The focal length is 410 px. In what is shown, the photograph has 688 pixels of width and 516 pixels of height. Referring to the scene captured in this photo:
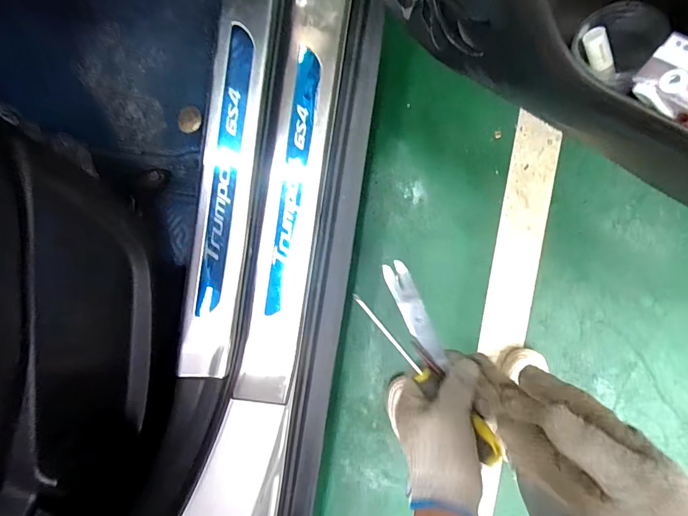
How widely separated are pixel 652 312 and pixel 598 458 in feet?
2.703

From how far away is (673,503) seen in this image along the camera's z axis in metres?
0.236

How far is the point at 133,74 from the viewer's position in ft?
2.059

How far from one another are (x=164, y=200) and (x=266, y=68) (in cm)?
23.9

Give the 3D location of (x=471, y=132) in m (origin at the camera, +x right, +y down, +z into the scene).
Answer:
(0.288, -0.284, 0.921)

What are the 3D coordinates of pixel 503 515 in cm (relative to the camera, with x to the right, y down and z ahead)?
(40.8, 65.8, 104.0)

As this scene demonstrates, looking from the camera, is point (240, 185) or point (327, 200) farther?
point (327, 200)

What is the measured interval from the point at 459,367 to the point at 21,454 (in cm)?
45.1

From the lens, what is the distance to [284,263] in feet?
1.964

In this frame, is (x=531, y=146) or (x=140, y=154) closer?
(x=140, y=154)

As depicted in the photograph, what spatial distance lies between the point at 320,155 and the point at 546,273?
0.633 meters

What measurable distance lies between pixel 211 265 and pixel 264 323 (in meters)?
0.125

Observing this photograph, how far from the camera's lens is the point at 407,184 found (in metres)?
0.953

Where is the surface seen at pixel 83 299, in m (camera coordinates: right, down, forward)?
(-0.296, 0.047, 0.462)

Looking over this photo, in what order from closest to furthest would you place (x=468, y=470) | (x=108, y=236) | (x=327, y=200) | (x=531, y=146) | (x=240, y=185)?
1. (x=468, y=470)
2. (x=108, y=236)
3. (x=240, y=185)
4. (x=327, y=200)
5. (x=531, y=146)

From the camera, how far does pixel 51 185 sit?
405mm

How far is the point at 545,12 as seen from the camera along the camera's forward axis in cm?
29.8

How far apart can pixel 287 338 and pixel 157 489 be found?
0.239 metres

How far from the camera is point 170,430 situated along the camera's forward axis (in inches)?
20.62

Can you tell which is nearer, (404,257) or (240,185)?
(240,185)

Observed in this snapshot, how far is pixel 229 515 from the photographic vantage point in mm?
498

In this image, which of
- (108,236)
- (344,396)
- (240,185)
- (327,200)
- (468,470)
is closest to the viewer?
(468,470)

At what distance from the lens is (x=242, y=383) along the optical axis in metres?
0.585
